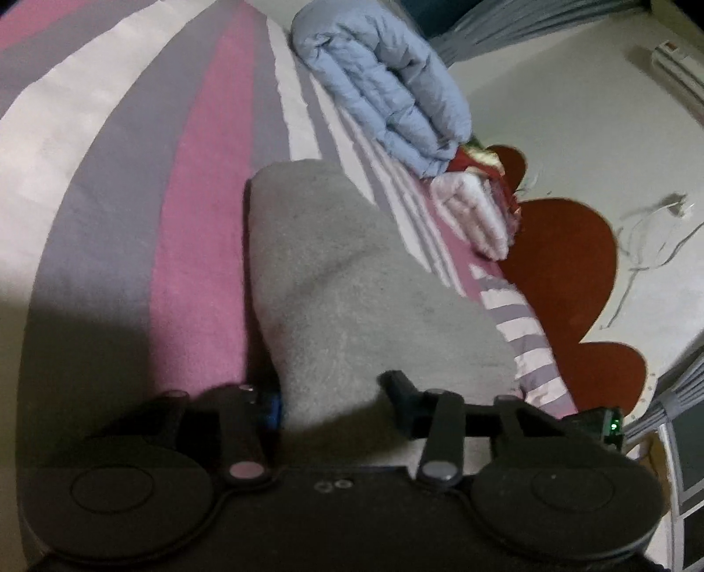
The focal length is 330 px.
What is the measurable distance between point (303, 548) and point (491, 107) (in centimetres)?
204.5

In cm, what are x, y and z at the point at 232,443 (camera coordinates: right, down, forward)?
(-2.6, 3.4, 6.9)

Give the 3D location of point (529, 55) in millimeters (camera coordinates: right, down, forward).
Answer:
(1159, -1516, 1354)

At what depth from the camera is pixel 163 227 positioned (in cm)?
11.8

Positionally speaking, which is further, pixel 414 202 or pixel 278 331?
pixel 414 202

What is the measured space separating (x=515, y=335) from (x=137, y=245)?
895 millimetres

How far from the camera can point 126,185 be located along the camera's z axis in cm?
11.0

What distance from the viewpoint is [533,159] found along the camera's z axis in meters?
1.281

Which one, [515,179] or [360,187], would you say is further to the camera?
[515,179]

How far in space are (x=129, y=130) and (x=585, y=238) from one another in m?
1.423

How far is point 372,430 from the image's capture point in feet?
0.381

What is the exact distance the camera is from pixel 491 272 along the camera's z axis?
1.098m

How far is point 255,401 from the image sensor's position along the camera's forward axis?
0.334 ft

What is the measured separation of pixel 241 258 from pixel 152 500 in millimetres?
120

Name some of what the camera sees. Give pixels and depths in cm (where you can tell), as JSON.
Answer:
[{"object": "blue quilt", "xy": [386, 83], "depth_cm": 63.9}, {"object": "grey pants", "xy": [352, 281]}, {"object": "striped bed", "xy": [198, 185], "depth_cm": 14.8}]

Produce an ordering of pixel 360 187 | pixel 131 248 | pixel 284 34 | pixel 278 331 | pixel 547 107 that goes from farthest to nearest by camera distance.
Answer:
pixel 547 107 > pixel 284 34 > pixel 360 187 > pixel 278 331 > pixel 131 248

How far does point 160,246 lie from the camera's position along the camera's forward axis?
0.113 m

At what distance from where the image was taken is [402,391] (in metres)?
0.116
